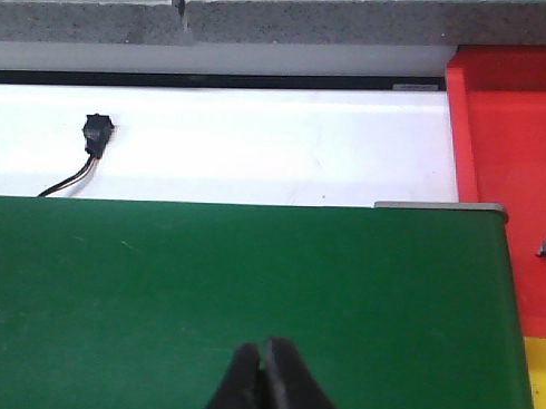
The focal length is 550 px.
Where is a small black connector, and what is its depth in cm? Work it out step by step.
Location: (98, 129)
Edge pixels: (82, 130), (108, 139)
Size in pixels = √((108 - 82)² + (139 - 130)²) = 28 px
True size ≈ 2.2 cm
Depth = focal length · true size / size in pixels = 550 · 2.2 / 28 = 43.2 cm
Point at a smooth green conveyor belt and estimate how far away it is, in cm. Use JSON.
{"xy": [68, 317], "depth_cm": 31.7}
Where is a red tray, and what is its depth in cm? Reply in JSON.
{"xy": [534, 110], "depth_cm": 45.6}
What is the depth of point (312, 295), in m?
0.311
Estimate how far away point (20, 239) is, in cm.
34.8
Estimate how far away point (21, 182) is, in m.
0.461
